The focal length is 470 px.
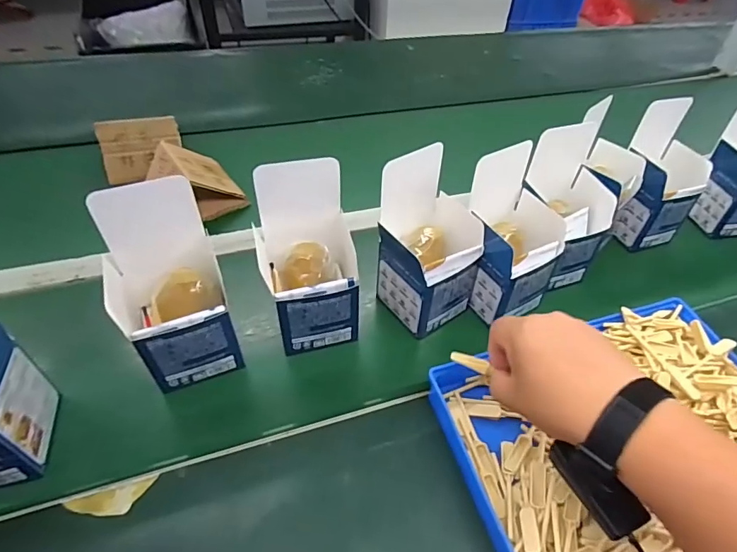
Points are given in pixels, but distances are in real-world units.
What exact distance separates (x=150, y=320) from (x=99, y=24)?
2.53 meters

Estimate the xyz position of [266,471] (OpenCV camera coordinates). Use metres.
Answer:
(-0.089, 0.173, 0.420)

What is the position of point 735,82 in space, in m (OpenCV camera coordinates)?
(0.865, -0.455, 1.035)

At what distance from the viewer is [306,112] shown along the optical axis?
2.890ft

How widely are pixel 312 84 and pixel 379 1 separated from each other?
1.50m

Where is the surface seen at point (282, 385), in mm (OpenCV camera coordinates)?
(-92, 119, 513)

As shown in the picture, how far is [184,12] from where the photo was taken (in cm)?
245.3

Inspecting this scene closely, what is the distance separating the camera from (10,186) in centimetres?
97.3

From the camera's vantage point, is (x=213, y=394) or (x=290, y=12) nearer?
(x=213, y=394)

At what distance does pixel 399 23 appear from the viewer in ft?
7.14

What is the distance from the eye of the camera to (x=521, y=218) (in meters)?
0.52

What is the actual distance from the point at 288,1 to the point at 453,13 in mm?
765

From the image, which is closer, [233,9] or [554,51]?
[554,51]

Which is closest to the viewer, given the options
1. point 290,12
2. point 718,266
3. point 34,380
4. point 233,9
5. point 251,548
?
point 251,548

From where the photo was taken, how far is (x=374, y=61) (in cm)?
101.4

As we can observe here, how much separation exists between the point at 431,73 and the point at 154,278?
2.549 ft

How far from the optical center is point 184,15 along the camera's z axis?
8.092 feet

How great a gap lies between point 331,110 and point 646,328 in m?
0.67

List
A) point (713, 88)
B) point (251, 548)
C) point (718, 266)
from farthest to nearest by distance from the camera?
point (713, 88) → point (718, 266) → point (251, 548)

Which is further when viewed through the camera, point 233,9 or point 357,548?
point 233,9

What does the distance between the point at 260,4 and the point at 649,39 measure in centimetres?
154.7

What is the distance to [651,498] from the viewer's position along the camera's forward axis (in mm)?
269

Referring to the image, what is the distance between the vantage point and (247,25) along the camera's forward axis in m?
2.04
